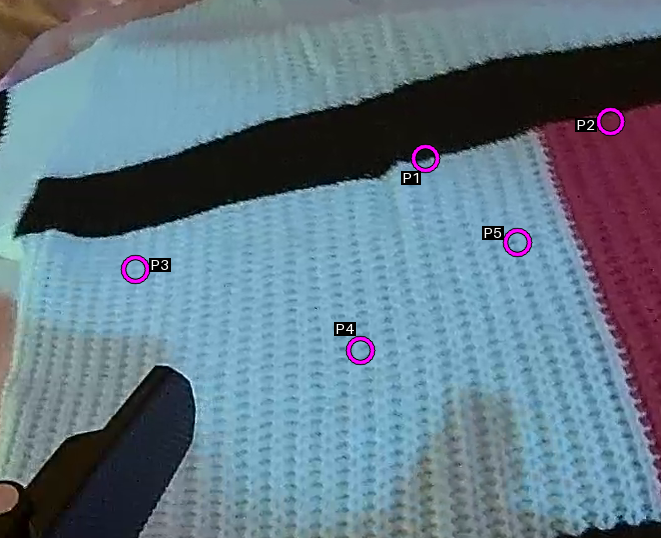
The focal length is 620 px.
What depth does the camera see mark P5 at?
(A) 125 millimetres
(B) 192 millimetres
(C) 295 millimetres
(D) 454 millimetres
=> B
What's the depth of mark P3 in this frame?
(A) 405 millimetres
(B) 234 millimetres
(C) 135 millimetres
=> B
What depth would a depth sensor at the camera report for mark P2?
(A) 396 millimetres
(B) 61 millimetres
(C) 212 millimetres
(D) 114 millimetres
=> C
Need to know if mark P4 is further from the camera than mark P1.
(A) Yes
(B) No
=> B
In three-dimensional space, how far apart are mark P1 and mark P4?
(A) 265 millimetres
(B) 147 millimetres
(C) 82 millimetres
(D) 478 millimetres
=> C
